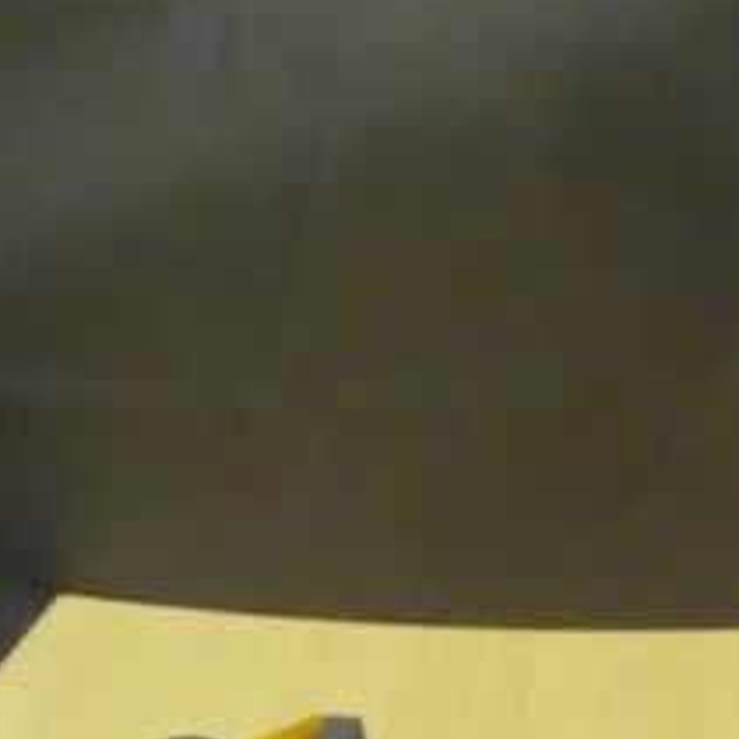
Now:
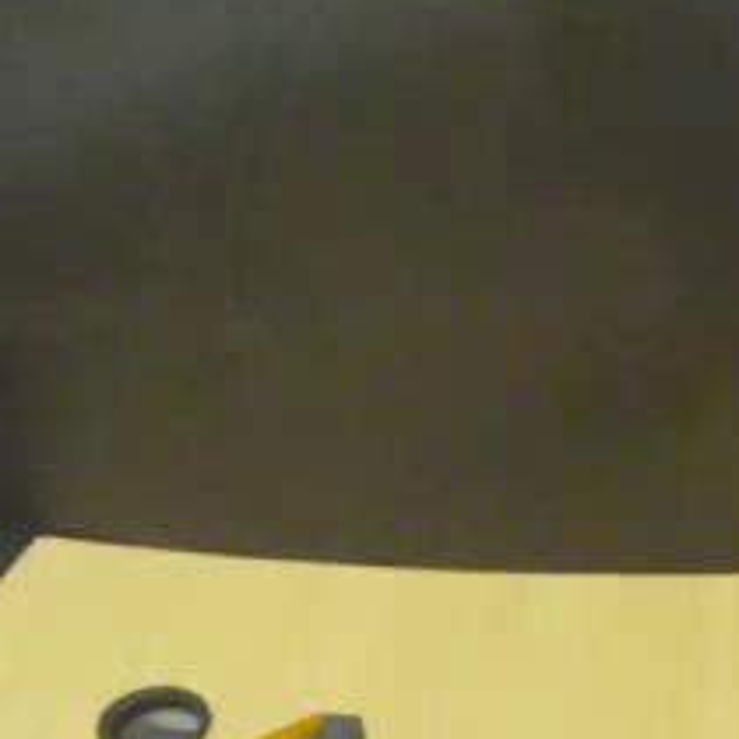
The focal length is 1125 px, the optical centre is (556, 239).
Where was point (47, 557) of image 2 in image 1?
[69, 615]
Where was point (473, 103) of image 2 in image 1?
[487, 189]
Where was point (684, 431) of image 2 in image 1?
[684, 495]
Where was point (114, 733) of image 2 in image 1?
out of view
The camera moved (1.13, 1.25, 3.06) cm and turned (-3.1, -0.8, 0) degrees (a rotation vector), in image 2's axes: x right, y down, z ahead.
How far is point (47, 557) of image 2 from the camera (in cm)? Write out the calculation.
Same point in image 1: (69, 615)
Lens distortion: too large to triangulate
Depth: about 62.3 cm
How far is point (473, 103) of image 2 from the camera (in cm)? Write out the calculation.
Same point in image 1: (487, 189)
Lens distortion: too large to triangulate
Depth: about 47.7 cm
